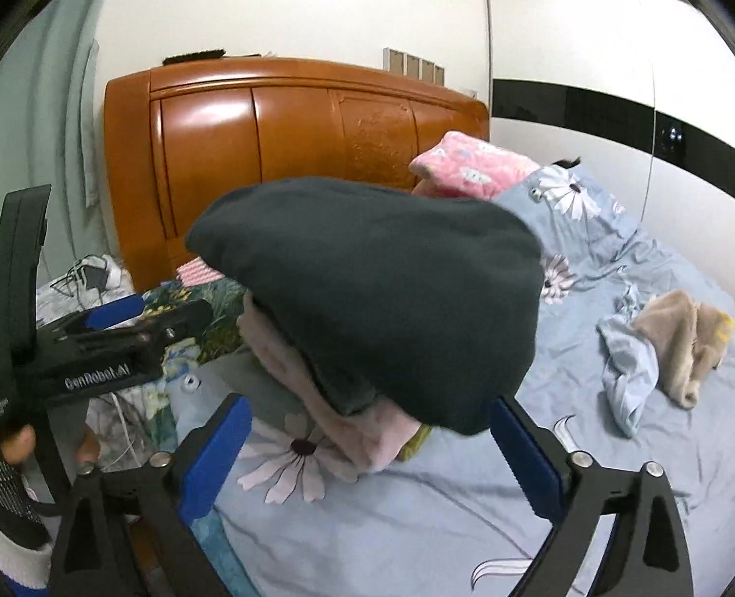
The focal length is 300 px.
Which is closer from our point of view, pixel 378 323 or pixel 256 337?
pixel 378 323

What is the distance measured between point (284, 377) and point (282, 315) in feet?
0.562

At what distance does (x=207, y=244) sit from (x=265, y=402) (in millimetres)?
207

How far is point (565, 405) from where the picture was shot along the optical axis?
0.340 meters

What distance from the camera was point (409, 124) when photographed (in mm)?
1054

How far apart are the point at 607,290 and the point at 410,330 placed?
0.742 metres

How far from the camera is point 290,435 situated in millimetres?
294

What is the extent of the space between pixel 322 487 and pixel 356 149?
98.3 centimetres

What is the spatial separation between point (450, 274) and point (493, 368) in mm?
63

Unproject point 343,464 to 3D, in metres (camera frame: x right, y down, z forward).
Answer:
(-0.026, 0.176, 0.282)

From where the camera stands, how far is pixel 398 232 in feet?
0.721

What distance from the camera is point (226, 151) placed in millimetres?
674

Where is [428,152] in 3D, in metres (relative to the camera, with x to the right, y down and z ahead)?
(0.166, -0.401, 0.741)

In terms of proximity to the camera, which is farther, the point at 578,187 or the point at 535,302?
the point at 578,187

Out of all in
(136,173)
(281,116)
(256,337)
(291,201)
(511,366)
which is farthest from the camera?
(281,116)

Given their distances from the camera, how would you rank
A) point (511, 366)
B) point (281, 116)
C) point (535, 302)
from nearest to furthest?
1. point (511, 366)
2. point (535, 302)
3. point (281, 116)

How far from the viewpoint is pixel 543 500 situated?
61mm

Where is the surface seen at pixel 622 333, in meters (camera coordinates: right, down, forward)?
(0.448, 0.056, 0.379)

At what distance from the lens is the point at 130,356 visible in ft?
0.340

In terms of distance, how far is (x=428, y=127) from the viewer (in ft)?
3.693

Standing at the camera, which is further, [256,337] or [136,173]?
[136,173]

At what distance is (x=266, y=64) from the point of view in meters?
0.661

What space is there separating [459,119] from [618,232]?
3.270ft
